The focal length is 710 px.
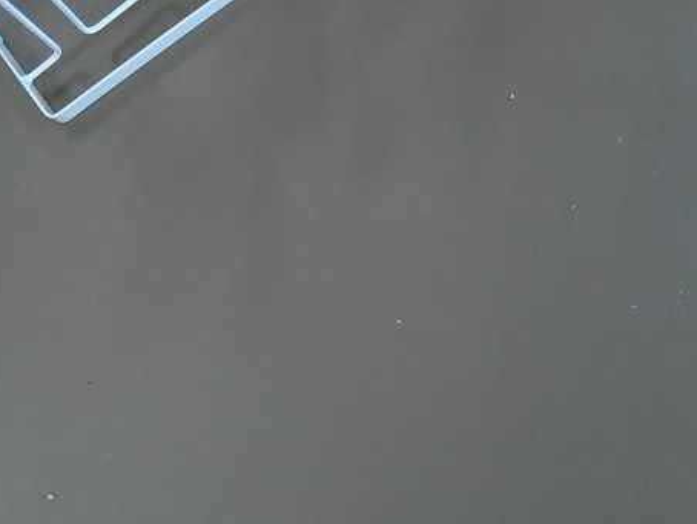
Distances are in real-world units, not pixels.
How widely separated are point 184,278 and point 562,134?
0.212 m

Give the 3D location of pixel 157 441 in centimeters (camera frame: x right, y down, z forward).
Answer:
(-9.9, 9.3, 37.5)

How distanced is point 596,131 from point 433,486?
0.667 feet

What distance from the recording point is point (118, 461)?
0.375 m

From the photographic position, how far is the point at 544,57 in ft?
1.229

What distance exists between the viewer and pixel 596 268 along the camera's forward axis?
14.78 inches

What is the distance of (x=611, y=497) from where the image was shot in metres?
0.376

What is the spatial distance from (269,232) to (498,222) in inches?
4.73

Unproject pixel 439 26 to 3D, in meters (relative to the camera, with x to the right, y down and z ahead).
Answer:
(0.049, -0.125, 0.374)

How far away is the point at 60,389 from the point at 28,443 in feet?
0.106

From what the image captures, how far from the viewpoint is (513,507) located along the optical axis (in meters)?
0.376

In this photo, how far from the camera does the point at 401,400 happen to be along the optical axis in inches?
14.77

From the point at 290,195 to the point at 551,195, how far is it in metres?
0.137

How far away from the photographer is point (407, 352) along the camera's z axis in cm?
37.5

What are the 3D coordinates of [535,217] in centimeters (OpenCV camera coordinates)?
(9.8, -2.3, 37.5)

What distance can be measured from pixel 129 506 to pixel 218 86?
0.734 ft

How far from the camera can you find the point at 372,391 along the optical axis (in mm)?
375

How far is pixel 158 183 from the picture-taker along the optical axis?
374 mm
